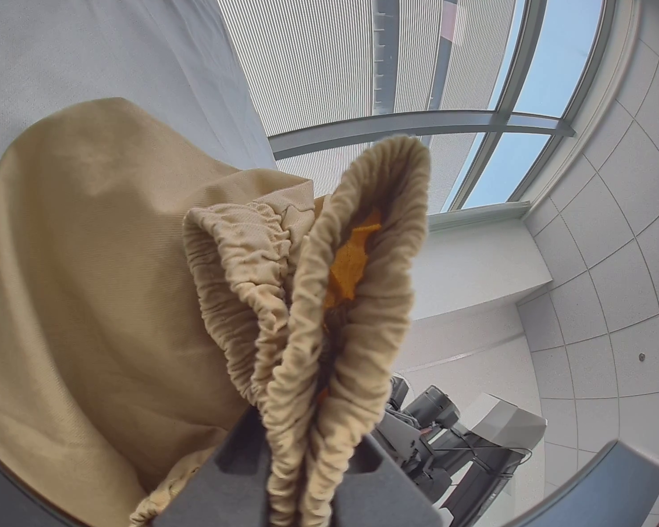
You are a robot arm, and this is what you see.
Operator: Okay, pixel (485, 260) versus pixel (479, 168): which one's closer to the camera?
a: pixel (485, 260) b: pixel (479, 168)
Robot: b: pixel (479, 168)
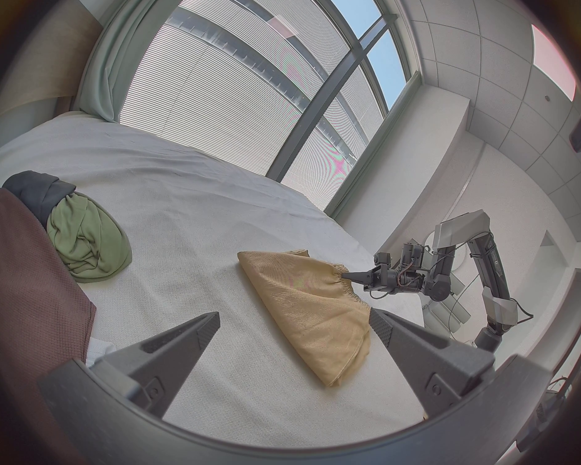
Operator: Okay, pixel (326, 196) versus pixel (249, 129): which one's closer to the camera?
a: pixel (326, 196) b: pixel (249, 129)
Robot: b: pixel (249, 129)
